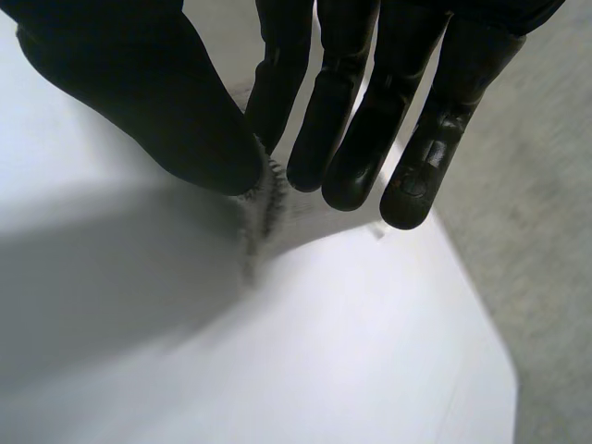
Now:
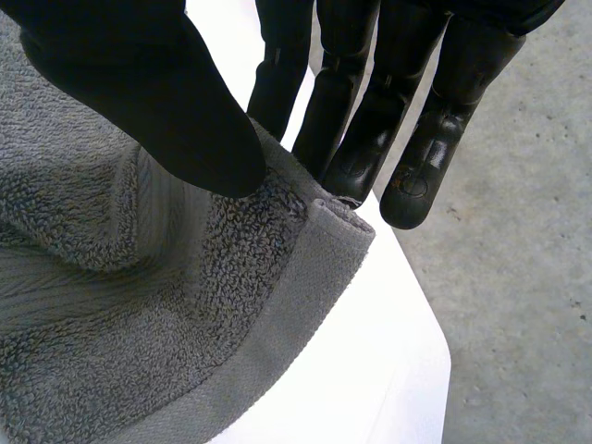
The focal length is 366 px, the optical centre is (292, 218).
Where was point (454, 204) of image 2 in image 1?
[519, 208]
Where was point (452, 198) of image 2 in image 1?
[517, 201]
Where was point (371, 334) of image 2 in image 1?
[427, 345]
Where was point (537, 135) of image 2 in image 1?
out of view
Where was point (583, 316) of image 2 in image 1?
out of view
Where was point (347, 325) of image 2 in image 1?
[401, 333]
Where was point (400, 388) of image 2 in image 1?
[461, 408]
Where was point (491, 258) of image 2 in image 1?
[564, 268]
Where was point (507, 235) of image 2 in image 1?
[583, 242]
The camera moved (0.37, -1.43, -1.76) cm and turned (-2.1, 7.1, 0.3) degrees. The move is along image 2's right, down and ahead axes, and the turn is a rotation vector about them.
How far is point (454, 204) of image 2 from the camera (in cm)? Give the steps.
In image 1: (519, 208)
Lens distortion: small
Without the rotation = (519, 208) rotated by (2.1, -7.1, -0.3) degrees = (461, 195)
Disparity in y = 195 − 204 = -9 px, too small to triangulate
Depth ≈ 61.1 cm
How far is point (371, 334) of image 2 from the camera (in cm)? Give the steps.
In image 1: (427, 345)
Lens distortion: small
Without the rotation = (427, 345) rotated by (2.1, -7.1, -0.3) degrees = (377, 325)
Disparity in y = 325 − 334 = -9 px, too small to triangulate
Depth ≈ 41.5 cm
